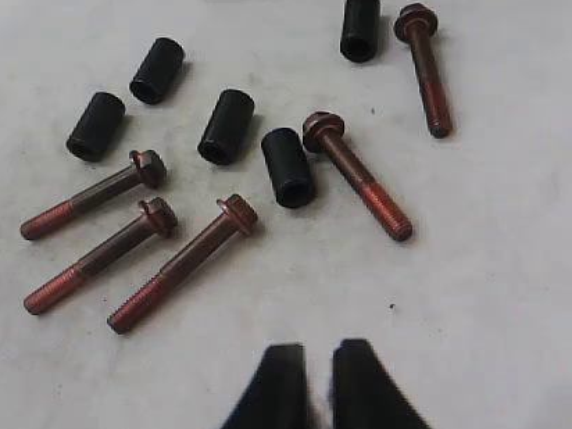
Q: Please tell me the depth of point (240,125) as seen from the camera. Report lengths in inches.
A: I'd say 11.5 in.
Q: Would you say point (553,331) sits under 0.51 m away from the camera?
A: yes
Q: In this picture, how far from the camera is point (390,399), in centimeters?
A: Maybe 10.1 cm.
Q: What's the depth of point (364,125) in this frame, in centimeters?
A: Estimated at 28.1 cm.
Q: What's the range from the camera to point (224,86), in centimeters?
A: Maybe 32.3 cm.
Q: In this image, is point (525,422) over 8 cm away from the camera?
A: yes
